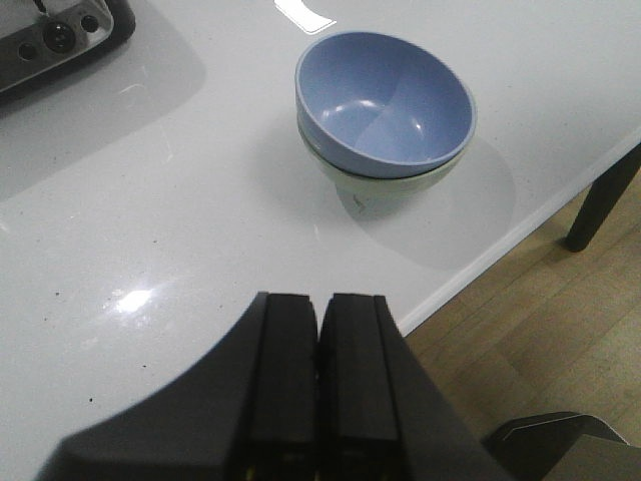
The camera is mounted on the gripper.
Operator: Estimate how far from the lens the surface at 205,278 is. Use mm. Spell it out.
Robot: Three hundred sixty-five millimetres.
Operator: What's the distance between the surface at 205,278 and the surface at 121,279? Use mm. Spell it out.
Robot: Sixty-three millimetres.
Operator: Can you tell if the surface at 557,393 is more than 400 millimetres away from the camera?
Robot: Yep.
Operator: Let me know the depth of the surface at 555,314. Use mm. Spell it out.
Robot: One thousand one hundred millimetres.
